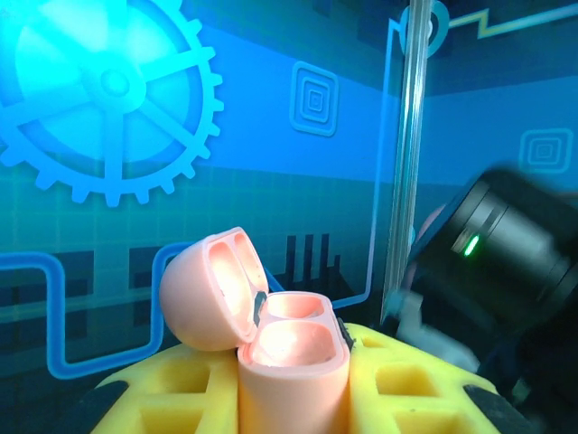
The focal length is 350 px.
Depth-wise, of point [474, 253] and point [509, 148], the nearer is point [474, 253].
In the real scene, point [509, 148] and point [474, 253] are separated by 610 mm, point to point.
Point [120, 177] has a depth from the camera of 426 mm.
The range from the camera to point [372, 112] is 726 mm.
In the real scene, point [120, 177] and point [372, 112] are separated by 511 mm, point to point.
